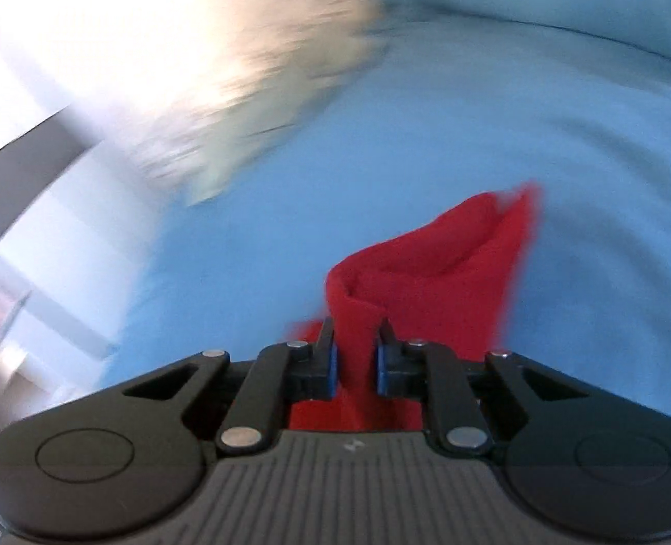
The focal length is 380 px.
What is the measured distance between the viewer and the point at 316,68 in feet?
2.904

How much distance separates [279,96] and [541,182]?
80.0 centimetres

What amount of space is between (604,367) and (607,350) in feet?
0.035

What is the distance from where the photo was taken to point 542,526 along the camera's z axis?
0.039 metres

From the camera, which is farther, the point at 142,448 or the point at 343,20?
the point at 343,20

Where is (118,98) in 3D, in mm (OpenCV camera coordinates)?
(-827, -634, 1171)

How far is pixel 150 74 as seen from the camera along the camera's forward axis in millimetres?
1142

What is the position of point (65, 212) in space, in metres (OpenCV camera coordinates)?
(-1.003, -0.204, 1.155)

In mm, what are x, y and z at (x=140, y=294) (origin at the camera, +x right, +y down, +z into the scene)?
(-502, 61, 904)

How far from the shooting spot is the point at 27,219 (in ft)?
3.202

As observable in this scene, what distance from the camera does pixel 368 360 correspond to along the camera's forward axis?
0.371 feet

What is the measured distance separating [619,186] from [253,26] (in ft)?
4.135

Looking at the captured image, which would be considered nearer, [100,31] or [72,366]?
[72,366]

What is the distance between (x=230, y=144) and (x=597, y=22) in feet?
2.896

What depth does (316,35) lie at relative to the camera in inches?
38.72

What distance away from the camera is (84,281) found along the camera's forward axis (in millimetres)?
1085

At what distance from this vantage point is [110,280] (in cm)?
119.2

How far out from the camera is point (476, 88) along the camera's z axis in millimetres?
447

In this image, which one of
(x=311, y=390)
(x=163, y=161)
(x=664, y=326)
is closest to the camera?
(x=311, y=390)

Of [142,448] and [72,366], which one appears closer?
[142,448]

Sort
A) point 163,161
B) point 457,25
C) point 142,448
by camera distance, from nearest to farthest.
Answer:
1. point 142,448
2. point 457,25
3. point 163,161

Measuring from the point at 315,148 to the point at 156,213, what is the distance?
97.0cm

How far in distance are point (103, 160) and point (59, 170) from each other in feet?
0.674
